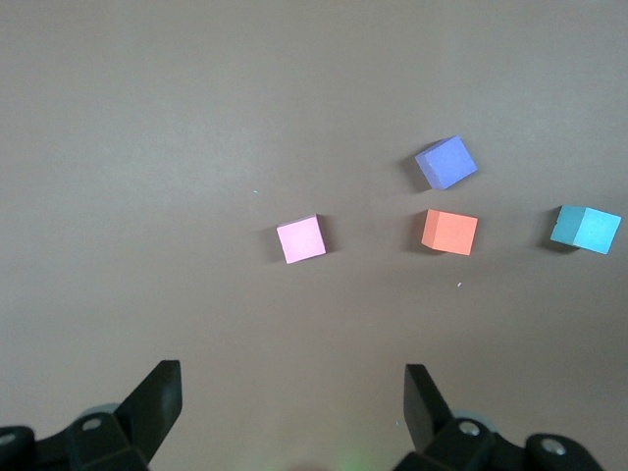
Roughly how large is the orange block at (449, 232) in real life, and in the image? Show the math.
True size ≈ 7.5 cm
Edge pixels: (425, 227), (473, 237)
Size in pixels = √((473 − 425)² + (237 − 227)²) = 49 px
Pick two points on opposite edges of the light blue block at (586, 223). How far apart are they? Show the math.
True size ≈ 6.4 cm
Edge pixels: (580, 247), (591, 208)
Size in pixels = √((591 − 580)² + (247 − 208)²) = 41 px
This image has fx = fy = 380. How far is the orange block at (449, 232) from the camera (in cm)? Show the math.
Depth = focal length × true size / size in pixels = 380 × 7.5 / 49 = 58.2 cm
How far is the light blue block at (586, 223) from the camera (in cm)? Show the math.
Depth = focal length × true size / size in pixels = 380 × 6.4 / 41 = 59.3 cm
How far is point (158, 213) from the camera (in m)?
0.652
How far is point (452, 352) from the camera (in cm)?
68.5
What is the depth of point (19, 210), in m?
0.652
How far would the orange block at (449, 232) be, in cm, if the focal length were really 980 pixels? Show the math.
Depth = focal length × true size / size in pixels = 980 × 7.5 / 49 = 150.0 cm
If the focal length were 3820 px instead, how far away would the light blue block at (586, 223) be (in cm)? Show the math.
Depth = focal length × true size / size in pixels = 3820 × 6.4 / 41 = 596.3 cm
